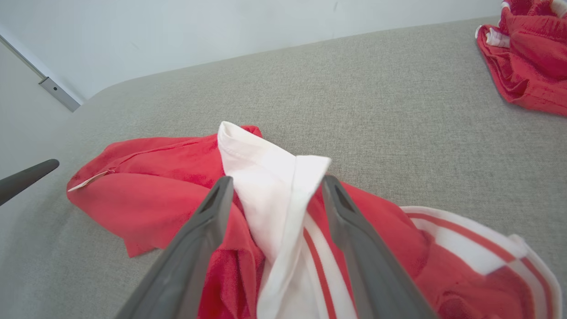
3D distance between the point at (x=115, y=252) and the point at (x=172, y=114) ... 0.179 metres
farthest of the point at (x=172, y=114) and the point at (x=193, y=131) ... The point at (x=172, y=114)
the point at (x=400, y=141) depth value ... 0.178 metres
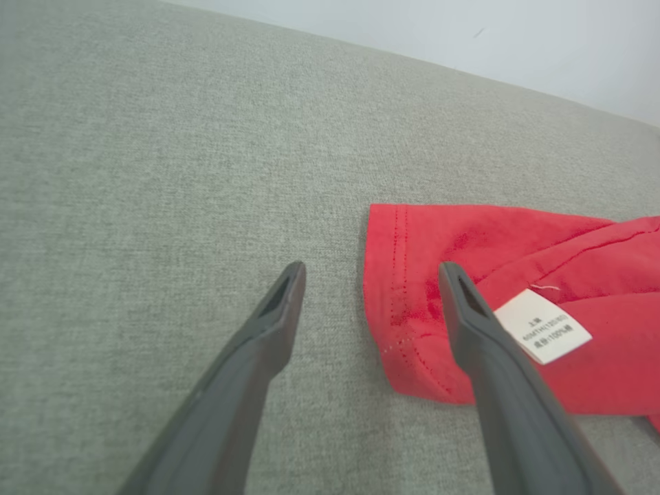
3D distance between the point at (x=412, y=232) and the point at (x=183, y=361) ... 0.097 metres
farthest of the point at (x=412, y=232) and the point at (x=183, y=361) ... The point at (x=412, y=232)
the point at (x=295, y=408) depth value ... 0.110 metres
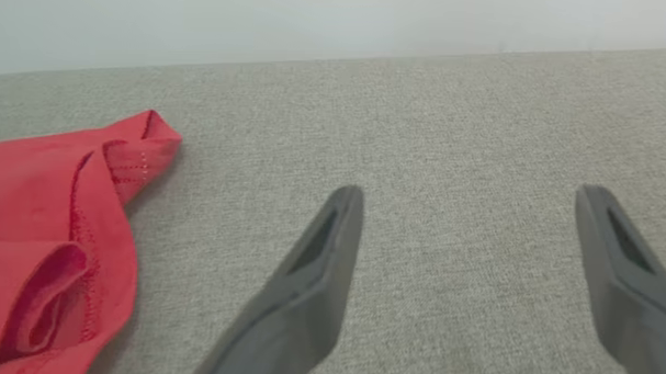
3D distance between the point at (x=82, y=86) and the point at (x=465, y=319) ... 0.268 metres
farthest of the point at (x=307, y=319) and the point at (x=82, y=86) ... The point at (x=82, y=86)
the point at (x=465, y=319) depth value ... 0.179 metres
